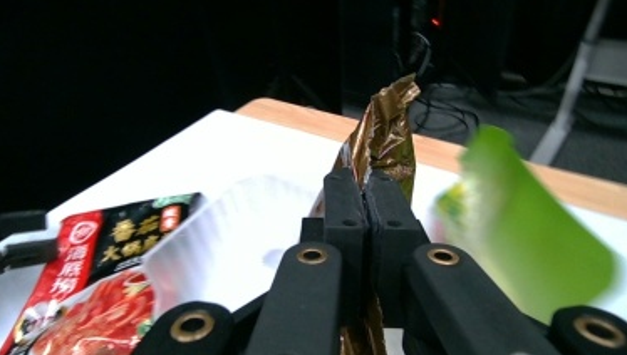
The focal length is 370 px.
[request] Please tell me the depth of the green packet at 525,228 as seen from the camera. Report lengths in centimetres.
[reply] 12.3 centimetres
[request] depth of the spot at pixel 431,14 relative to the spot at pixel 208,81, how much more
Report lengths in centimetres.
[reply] 44.0 centimetres
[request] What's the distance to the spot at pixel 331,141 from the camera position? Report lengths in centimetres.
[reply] 50.6 centimetres
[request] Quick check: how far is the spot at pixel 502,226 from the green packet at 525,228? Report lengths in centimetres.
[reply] 1.3 centimetres
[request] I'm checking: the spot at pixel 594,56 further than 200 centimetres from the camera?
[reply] No
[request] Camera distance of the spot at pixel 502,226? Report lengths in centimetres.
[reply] 13.6 centimetres
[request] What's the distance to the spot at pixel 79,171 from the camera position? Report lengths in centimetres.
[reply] 105.2 centimetres
